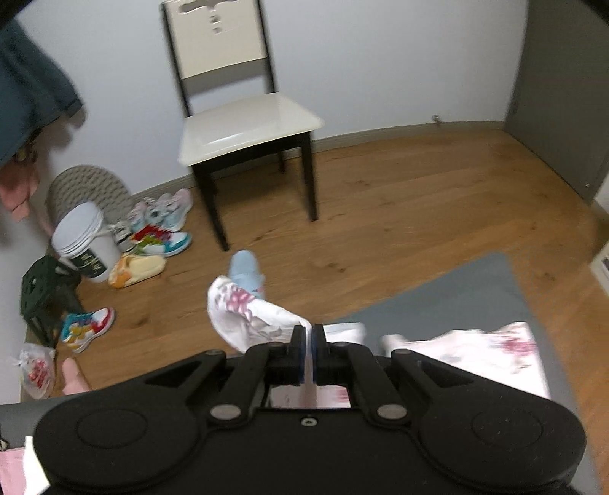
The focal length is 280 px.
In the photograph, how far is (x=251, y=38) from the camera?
737 millimetres

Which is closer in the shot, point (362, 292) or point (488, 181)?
point (362, 292)

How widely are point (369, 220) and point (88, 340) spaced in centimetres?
111.7

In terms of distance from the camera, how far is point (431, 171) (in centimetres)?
116.2

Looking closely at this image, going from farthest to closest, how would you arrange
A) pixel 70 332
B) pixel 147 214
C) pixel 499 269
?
pixel 147 214 > pixel 70 332 > pixel 499 269

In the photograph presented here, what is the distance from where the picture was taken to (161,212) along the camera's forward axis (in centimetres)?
101.3

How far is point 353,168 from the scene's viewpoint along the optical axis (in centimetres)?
119.2

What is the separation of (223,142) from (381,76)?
0.900 metres

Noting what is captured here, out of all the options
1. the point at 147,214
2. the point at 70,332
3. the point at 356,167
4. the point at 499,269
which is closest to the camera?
the point at 499,269

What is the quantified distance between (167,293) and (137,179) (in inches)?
23.16

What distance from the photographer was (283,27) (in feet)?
2.610

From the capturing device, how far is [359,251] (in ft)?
2.994

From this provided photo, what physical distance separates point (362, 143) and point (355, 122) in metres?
0.122

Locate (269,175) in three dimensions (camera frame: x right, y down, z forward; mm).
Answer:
(-170, -392, 1207)

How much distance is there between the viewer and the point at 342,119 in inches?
47.50

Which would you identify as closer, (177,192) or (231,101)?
(231,101)

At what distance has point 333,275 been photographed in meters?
0.865

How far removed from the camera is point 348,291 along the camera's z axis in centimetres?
82.6

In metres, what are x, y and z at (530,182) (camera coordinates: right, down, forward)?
(1.208, -0.437, 1.124)

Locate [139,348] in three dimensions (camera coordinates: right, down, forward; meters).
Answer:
(-0.533, 0.271, 0.745)

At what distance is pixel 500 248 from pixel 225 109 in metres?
1.114

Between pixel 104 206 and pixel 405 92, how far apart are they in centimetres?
155.5

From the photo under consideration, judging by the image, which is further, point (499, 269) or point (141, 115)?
point (141, 115)
